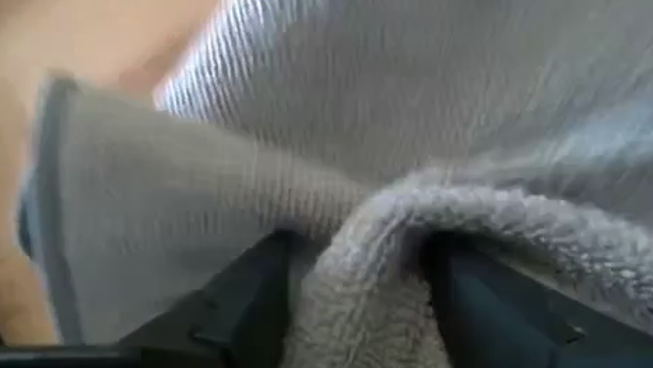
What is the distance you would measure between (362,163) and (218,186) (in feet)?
0.107

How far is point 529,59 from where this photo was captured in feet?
0.306

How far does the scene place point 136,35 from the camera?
125mm

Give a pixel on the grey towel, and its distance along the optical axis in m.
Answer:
[371, 235], 0.089 m

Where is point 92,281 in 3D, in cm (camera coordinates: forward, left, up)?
(10.3, 5.3, -2.2)

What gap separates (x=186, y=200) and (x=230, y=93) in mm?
26

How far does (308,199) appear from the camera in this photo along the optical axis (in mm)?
95

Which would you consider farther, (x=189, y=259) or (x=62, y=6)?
(x=62, y=6)

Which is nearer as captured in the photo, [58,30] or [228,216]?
[228,216]

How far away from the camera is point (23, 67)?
0.138 meters

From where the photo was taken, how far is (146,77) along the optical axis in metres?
0.126

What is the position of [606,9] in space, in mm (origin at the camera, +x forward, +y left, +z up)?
(89, -56, 35)

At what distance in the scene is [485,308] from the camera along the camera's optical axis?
7.6 centimetres

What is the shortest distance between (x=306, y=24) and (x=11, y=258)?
0.433ft

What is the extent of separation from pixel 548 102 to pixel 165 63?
0.317 feet

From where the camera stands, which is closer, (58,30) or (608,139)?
(608,139)

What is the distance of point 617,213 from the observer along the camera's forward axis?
0.294 feet

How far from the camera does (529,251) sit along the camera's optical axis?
0.087 meters
